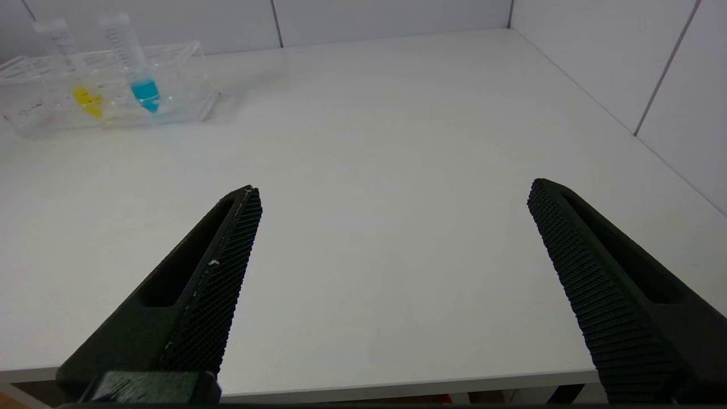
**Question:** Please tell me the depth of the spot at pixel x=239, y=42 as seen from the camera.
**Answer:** Depth: 68.1 cm.

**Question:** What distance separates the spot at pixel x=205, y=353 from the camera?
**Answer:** I'd say 8.0 cm.

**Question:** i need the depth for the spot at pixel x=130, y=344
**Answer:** Around 6.7 cm.

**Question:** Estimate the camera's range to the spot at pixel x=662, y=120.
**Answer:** Maybe 35.8 cm.

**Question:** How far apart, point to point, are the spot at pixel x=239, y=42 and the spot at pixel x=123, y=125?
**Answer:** Looks like 28.9 cm.

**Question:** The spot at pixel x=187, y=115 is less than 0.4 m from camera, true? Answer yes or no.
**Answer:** No.

